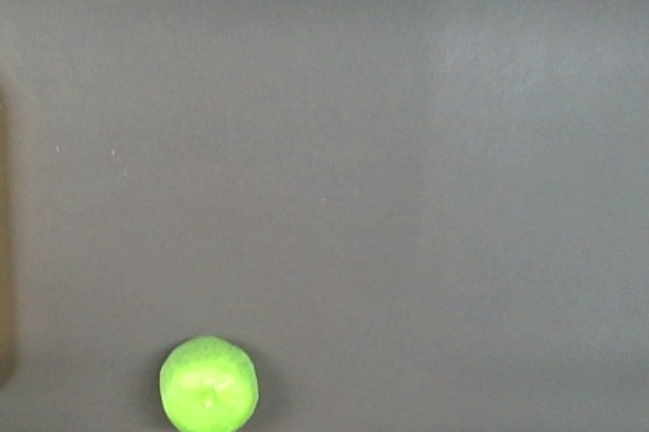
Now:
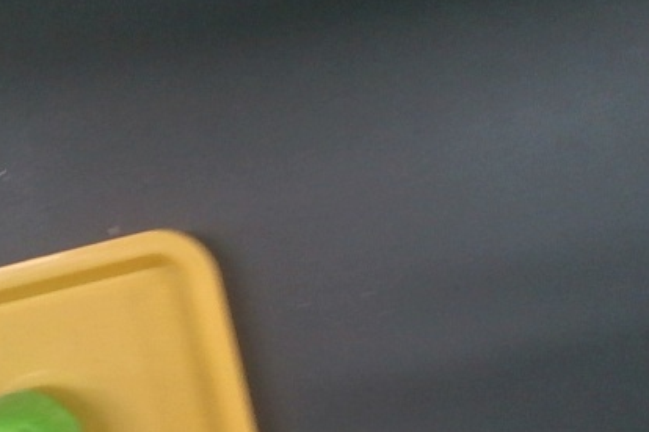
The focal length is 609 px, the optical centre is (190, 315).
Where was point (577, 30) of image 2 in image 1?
out of view
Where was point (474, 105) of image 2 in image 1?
[222, 19]
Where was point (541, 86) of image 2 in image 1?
[281, 17]
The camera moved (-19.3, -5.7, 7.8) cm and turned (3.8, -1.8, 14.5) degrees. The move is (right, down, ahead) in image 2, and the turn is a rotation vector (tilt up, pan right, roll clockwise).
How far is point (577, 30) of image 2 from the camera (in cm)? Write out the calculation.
Same point in image 1: out of view, so can't triangulate
Estimated depth: about 37.3 cm
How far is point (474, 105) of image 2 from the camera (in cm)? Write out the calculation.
Same point in image 1: (222, 19)
Lens distortion: small
Corrected for the turn = (222, 19) rotated by (-3.8, 1.8, -14.5) degrees = (172, 66)
Disparity in x = 172 - 474 = -302 px
Pixels from centre = 172 - 190 = -18 px
Depth = (focal length * move right - pixels from centre * move ahead) / disparity = (609 * (-19.3) - (-18) * 7.8) / (-302) = (-11753.7 - (-140.4)) / (-302) = -11613.3 / (-302) = 38.5 cm
